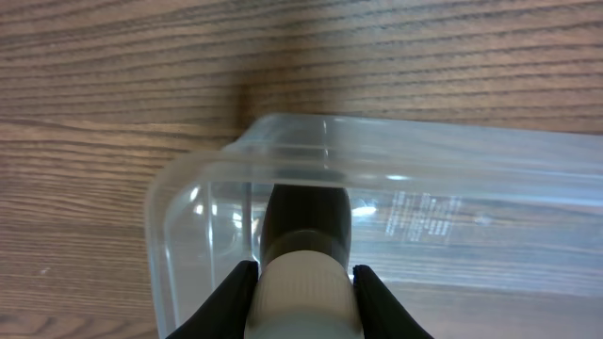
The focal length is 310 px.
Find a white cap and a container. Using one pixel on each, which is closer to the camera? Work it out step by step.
White cap: at (304, 283), depth ≈ 7.4 cm
Container: at (476, 198), depth ≈ 18.9 cm
Depths: 7.4 < 18.9
Closer: white cap
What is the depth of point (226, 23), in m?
0.16
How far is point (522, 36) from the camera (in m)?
0.15
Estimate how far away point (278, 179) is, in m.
0.18
